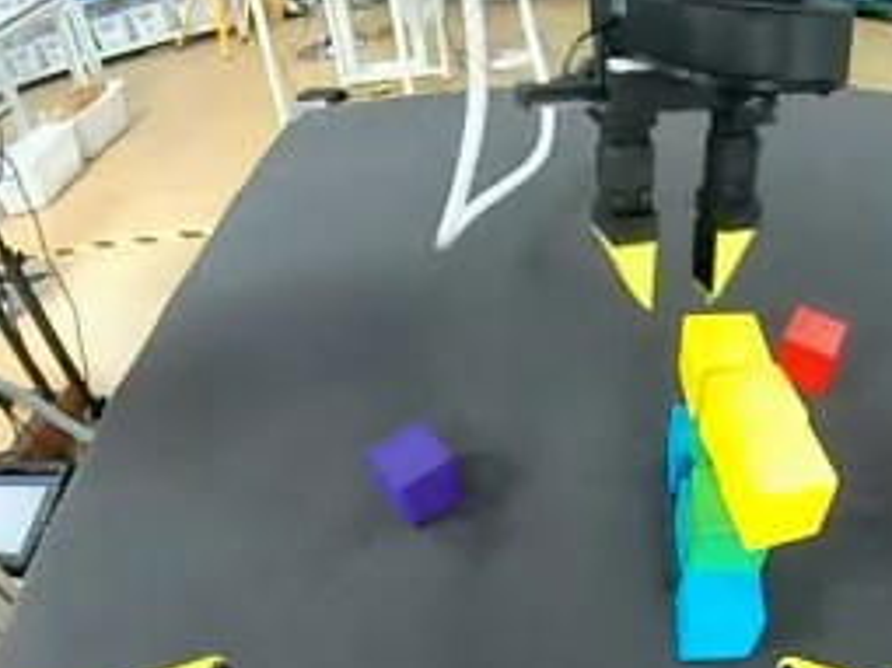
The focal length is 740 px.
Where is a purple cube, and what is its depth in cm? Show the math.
Location: (418, 470)
Opposite edges: (399, 432), (441, 517)
Span in pixels = √((441 - 399)² + (517 - 432)²) = 95 px
Real span ≈ 4.4 cm
Distance from the camera = focal length × real span / span in pixels = 740 × 4.4 / 95 = 34.3 cm
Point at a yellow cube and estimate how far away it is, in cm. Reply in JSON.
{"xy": [774, 473], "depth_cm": 23.7}
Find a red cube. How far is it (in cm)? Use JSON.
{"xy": [813, 334], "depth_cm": 37.7}
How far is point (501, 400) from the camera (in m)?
0.40
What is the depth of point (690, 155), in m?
0.58
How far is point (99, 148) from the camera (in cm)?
267.4
